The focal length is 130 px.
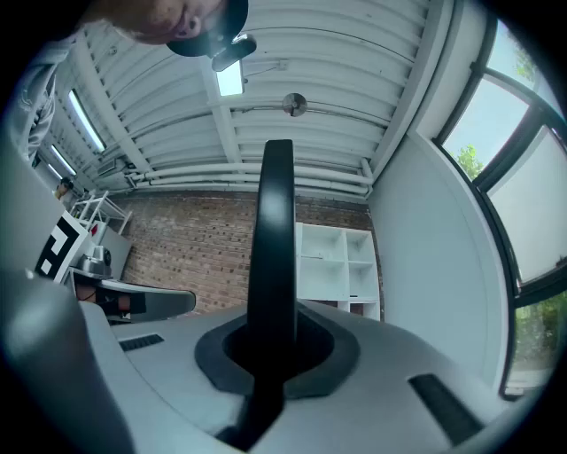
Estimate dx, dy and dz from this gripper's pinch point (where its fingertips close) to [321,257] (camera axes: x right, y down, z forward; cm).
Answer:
(32.5, 19.1, 99.7)

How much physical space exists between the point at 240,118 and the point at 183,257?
183.6cm

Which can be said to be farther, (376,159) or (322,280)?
(376,159)

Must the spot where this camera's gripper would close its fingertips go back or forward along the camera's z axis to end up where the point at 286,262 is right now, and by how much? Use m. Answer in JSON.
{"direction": "back", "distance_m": 0.031}

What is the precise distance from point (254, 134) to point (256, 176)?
0.569m

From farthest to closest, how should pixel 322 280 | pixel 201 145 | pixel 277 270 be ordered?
pixel 201 145
pixel 322 280
pixel 277 270

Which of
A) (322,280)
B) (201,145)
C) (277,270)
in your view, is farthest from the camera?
(201,145)

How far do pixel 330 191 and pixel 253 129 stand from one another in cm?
129.6

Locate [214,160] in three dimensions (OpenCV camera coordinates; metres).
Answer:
(-1.084, -1.083, 1.838)

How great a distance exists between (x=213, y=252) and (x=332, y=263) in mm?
1309

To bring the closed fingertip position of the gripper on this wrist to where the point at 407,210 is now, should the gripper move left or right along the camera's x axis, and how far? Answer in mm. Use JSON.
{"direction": "right", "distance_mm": 1283}

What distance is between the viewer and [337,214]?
1753 mm

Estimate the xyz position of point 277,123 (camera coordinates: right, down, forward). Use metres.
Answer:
(-0.072, -1.248, 1.350)

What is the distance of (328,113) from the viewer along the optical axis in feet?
3.928

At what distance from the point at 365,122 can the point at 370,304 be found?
196.9cm

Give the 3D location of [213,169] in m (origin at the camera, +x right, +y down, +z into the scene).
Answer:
(-0.887, -0.751, 1.511)

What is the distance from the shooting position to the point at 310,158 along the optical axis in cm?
171.9

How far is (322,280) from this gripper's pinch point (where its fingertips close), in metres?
1.303

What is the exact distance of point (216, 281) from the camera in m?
1.301

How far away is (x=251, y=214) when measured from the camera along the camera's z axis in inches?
67.32

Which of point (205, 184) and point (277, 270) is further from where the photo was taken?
point (205, 184)

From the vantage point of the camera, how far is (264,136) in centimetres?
152.2

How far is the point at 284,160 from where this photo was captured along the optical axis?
0.329 feet

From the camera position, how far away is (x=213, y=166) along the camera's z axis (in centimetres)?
149.6

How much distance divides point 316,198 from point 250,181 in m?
0.968

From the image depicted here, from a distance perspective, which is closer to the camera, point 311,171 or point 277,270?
point 277,270

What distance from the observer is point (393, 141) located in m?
1.114
